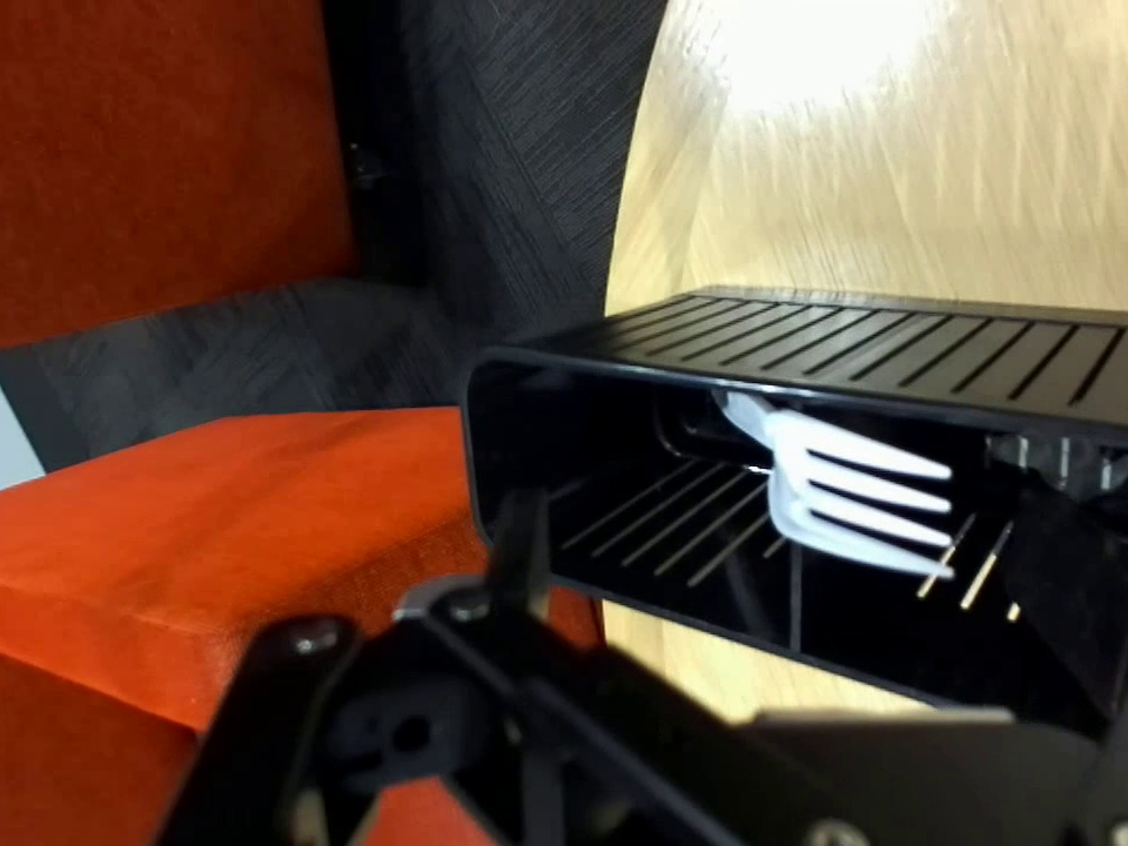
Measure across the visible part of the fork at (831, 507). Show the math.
Real size ≈ 2.3 cm
Opposite edges: (816, 549), (858, 434)
Apparent size = √((858 - 816)² + (549 - 434)²) = 122 px
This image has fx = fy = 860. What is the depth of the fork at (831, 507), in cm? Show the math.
Depth = focal length × real size / apparent size = 860 × 2.3 / 122 = 16.2 cm
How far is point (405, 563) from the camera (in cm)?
55.8
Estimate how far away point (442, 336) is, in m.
1.22
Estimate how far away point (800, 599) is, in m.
0.17
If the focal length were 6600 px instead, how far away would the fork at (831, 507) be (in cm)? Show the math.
Depth = focal length × real size / apparent size = 6600 × 2.3 / 122 = 124.4 cm
